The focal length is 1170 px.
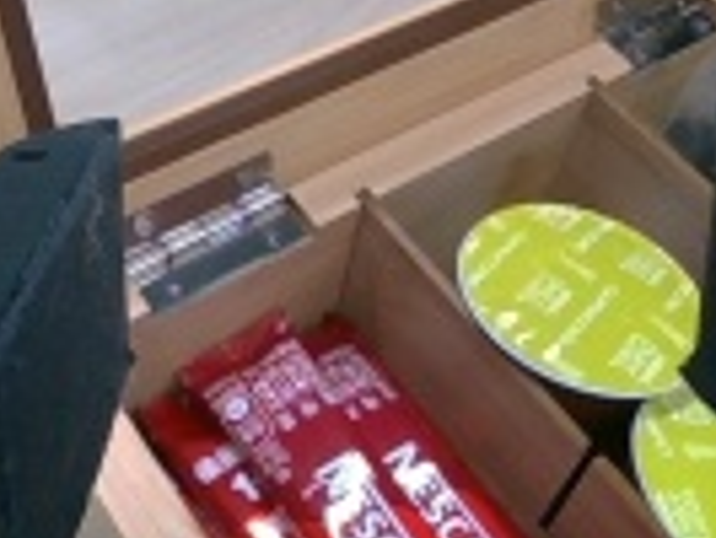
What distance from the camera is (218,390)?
0.24 m

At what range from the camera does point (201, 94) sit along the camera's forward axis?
23.2 centimetres

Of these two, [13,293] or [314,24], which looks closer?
[13,293]

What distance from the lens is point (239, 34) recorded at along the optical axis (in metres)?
0.23

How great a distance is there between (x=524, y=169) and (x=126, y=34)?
105mm

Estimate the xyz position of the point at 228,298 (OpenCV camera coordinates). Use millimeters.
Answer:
(-27, 6, 239)

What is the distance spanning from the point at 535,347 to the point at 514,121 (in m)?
0.06

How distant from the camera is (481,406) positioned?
240mm

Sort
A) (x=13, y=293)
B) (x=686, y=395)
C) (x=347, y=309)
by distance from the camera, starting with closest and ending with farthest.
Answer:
(x=13, y=293), (x=686, y=395), (x=347, y=309)

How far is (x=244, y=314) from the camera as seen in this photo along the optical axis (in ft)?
0.81

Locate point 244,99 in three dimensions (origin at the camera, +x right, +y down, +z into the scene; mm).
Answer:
(-23, -35, 237)

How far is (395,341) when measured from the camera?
0.841 ft

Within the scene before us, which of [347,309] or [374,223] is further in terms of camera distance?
[347,309]

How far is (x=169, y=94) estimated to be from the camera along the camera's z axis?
0.23 meters

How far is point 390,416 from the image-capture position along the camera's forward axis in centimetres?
24.5

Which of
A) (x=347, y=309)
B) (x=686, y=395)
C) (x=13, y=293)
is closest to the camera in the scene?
(x=13, y=293)

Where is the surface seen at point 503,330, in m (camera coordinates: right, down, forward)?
(0.028, 0.012, 0.228)

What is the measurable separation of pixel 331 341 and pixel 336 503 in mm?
46

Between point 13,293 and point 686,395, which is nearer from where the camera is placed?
point 13,293

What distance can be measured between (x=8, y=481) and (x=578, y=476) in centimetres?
16.8

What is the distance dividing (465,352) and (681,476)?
0.05 metres

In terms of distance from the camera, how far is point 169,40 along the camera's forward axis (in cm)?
22.5

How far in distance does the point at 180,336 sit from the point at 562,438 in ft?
0.25
